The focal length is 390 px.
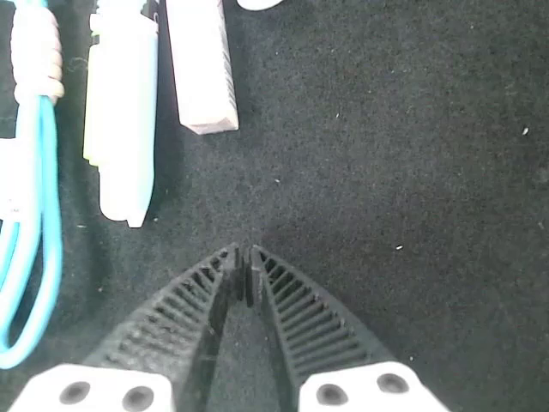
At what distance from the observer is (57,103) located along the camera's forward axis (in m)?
0.152

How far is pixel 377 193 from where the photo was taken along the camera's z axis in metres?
0.138

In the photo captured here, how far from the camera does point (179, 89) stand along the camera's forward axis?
0.136 metres

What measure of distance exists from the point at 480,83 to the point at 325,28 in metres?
0.058

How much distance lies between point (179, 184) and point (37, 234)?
0.183 feet

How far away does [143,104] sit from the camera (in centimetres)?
14.2

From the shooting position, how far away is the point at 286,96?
143 mm

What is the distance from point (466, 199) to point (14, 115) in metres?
0.173

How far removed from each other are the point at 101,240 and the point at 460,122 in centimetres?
13.6

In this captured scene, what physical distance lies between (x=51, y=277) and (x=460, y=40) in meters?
0.170

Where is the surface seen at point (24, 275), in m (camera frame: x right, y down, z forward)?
(-0.090, 0.028, 0.144)

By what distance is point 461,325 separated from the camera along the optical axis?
0.134m

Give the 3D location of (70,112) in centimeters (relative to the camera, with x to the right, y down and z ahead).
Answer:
(-7.5, -3.3, 14.9)

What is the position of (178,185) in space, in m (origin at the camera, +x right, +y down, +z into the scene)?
(-0.033, -0.005, 0.144)

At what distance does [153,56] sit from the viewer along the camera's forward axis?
14.5 cm

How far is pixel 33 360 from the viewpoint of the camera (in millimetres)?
147

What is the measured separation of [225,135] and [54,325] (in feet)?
0.315

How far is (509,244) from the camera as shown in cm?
13.4
